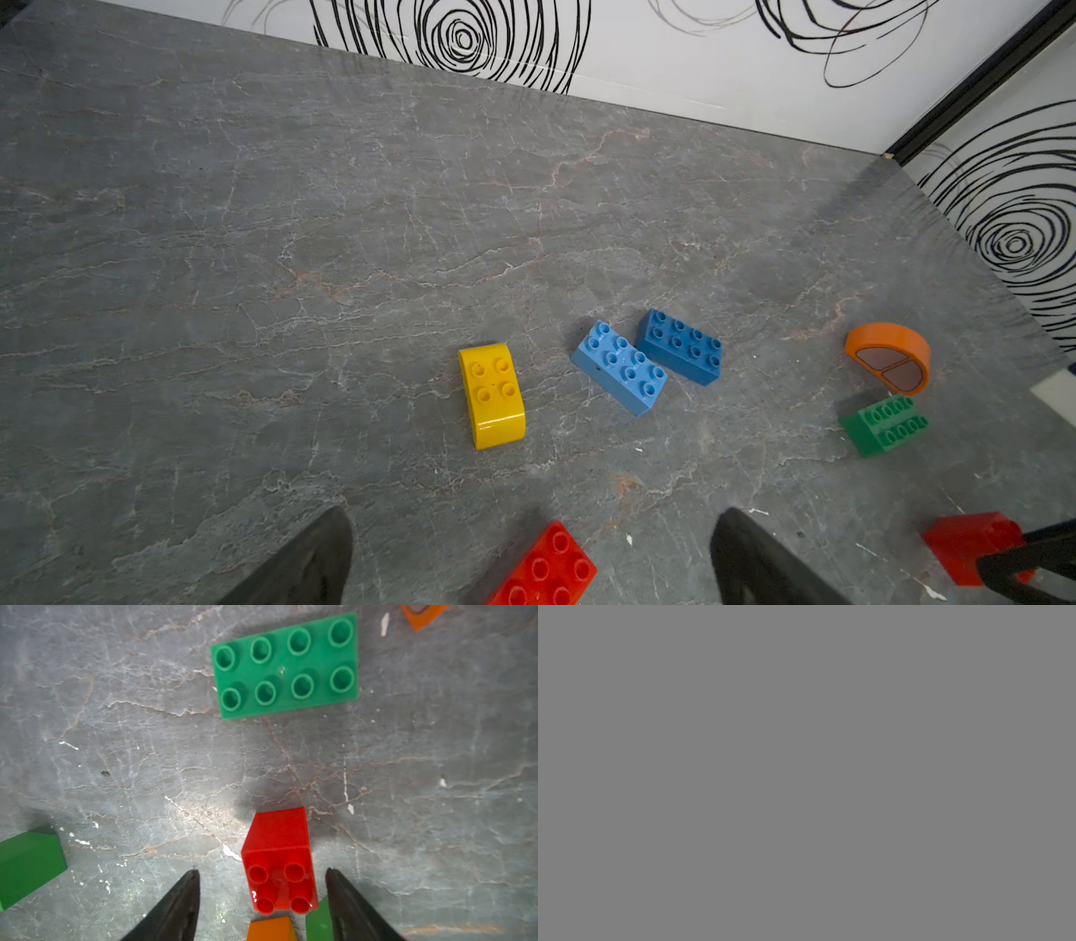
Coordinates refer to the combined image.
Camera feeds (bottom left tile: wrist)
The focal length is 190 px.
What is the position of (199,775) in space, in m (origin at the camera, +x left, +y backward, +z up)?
(0.042, -0.123, -0.002)

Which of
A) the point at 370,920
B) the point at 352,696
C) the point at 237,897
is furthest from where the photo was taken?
the point at 237,897

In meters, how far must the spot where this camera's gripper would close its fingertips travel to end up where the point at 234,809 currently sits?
0.046

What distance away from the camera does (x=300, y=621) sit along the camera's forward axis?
96 millimetres

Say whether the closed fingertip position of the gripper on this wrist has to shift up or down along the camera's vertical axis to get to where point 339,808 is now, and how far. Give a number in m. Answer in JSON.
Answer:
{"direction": "up", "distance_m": 0.030}

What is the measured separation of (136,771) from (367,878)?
168mm

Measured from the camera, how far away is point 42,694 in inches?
5.00

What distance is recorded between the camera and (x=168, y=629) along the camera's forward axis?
105 mm

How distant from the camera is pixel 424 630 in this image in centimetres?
8.8

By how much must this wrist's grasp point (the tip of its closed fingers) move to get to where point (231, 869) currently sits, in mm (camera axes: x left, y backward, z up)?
(24, -42, -15)

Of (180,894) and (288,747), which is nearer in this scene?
(180,894)

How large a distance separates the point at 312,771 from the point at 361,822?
43 mm

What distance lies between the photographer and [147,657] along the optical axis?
11.1 cm

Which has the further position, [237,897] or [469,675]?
[237,897]

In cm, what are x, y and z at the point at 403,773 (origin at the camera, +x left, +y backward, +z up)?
(-7.8, -10.4, 0.0)

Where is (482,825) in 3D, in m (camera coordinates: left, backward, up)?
(-0.122, -0.104, -0.027)

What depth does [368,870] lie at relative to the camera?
0.121 m

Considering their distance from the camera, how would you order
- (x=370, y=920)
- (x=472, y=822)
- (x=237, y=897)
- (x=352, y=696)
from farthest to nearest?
(x=237, y=897) → (x=472, y=822) → (x=352, y=696) → (x=370, y=920)

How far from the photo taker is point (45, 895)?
0.175 metres

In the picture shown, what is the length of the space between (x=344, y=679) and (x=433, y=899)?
139 mm

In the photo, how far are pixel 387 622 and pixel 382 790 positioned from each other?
79 mm

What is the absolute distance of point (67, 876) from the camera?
16.5 centimetres

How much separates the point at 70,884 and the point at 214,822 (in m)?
0.156

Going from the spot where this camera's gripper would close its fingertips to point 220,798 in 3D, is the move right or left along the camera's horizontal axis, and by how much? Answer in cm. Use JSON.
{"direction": "left", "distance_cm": 2.9}

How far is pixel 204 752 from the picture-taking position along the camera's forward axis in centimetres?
11.9

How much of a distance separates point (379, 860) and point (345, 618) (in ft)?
0.409

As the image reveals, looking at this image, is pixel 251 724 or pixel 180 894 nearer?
pixel 180 894
